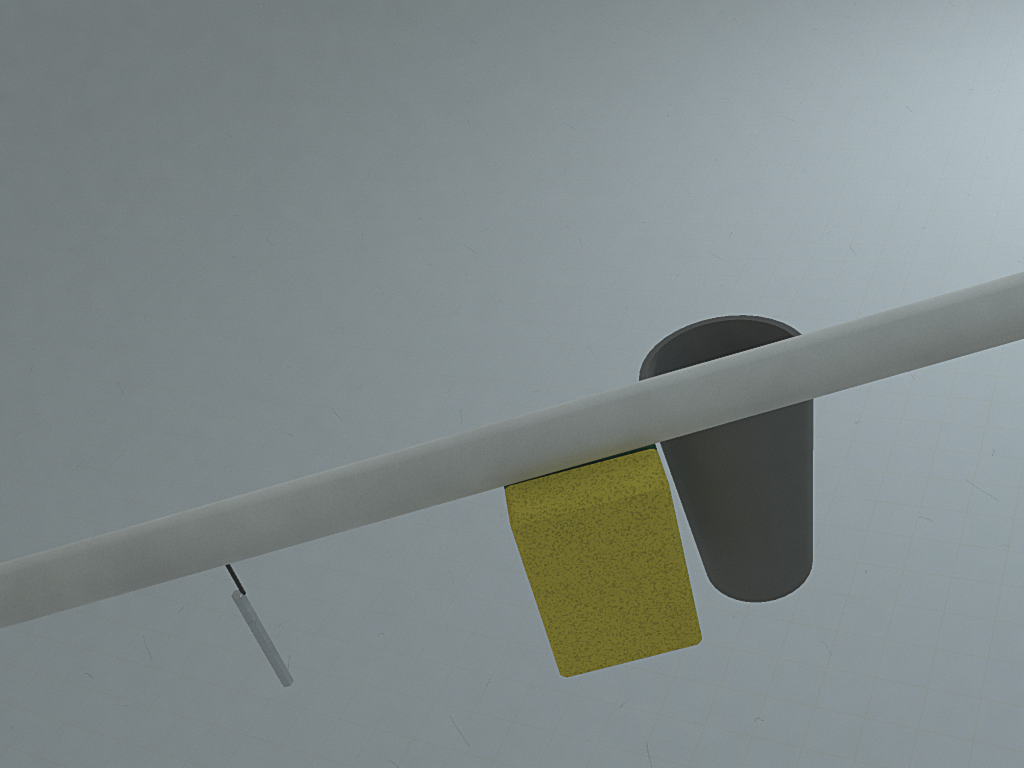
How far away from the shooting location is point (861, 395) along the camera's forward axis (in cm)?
99.0

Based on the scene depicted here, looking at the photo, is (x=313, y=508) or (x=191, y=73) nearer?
(x=313, y=508)

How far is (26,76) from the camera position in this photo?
7.890 feet

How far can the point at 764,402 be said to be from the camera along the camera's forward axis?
40.3cm

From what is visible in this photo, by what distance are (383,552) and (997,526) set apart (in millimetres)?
487

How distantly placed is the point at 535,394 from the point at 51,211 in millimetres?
1034

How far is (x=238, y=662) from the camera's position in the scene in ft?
3.03

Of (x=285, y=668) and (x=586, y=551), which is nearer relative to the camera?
(x=586, y=551)

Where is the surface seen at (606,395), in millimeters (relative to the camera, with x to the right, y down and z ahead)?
(34, 4, 408)

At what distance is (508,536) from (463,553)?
0.04 metres

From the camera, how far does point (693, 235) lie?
4.141 feet

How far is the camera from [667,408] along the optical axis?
1.318ft

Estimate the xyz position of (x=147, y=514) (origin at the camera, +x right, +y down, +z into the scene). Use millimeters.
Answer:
(-350, 125, 1107)

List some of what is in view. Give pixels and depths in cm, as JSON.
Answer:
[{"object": "sponge", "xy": [605, 561], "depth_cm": 41.5}]

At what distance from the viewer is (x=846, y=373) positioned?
0.40 m

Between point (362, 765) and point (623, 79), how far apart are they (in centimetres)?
111.6

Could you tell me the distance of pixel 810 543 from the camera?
47.9cm

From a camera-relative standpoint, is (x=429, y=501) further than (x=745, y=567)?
No
